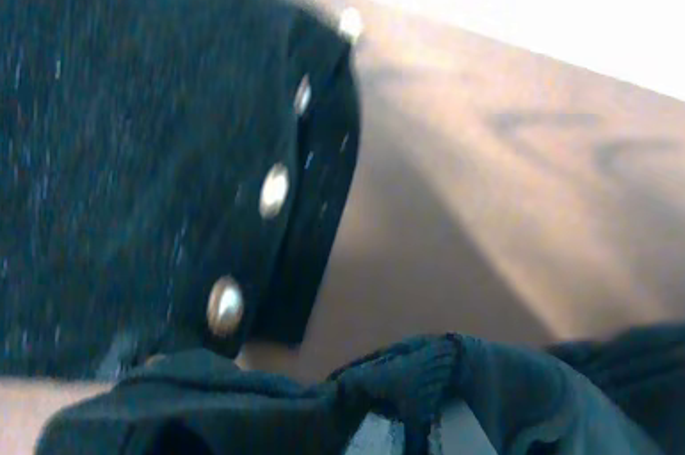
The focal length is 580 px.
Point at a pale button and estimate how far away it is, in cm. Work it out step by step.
Position in the image: (226, 297)
Opposite edges: (225, 276), (225, 336)
Apparent size = 336 - 276 = 60 px
Actual size ~ 3.0 cm
Depth = focal length * actual size / apparent size = 580 * 3.0 / 60 = 29.0 cm
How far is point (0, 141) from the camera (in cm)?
30.4
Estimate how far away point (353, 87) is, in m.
0.43
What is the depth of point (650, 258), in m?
0.45
